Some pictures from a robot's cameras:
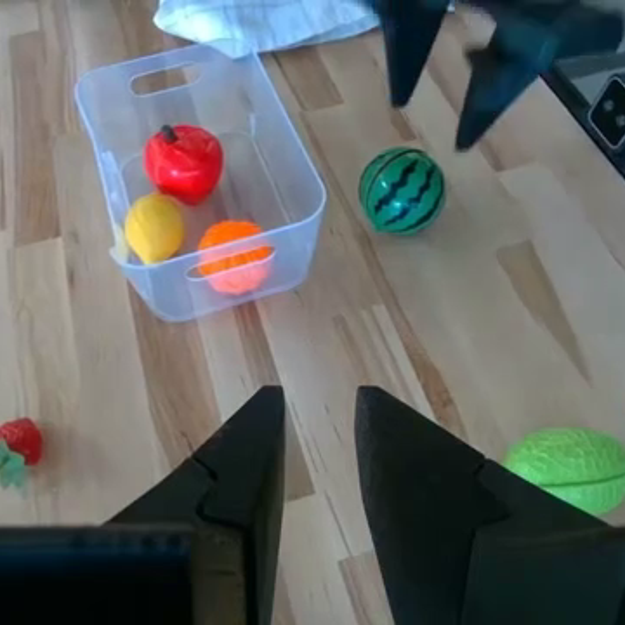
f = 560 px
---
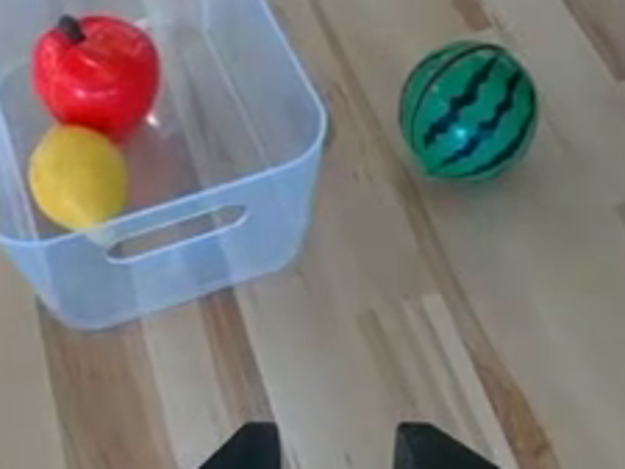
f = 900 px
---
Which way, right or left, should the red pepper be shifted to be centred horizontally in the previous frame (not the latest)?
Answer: right
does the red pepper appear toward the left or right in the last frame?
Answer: left
